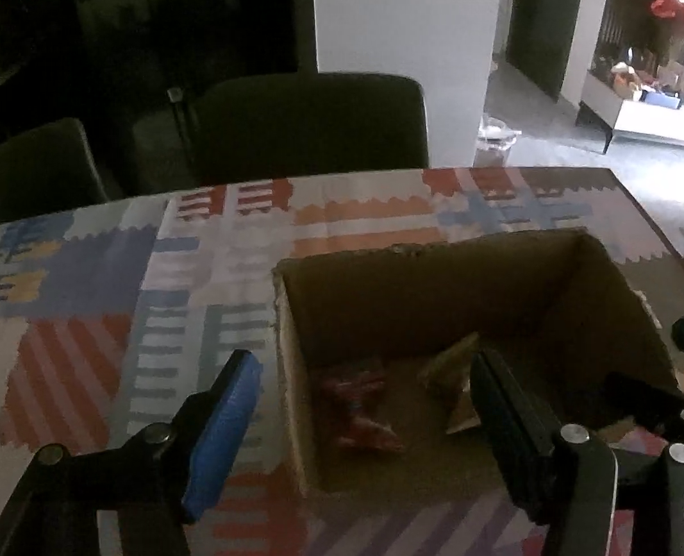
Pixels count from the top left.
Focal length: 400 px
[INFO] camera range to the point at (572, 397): 289 mm
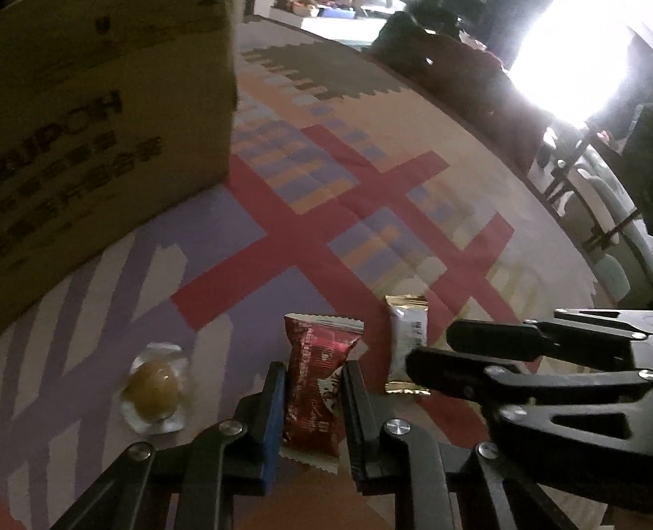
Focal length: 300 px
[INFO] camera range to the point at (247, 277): 161 mm
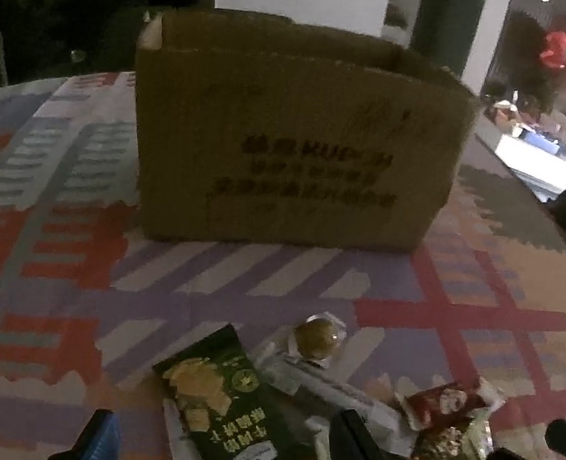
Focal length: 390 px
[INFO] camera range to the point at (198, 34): 315 mm
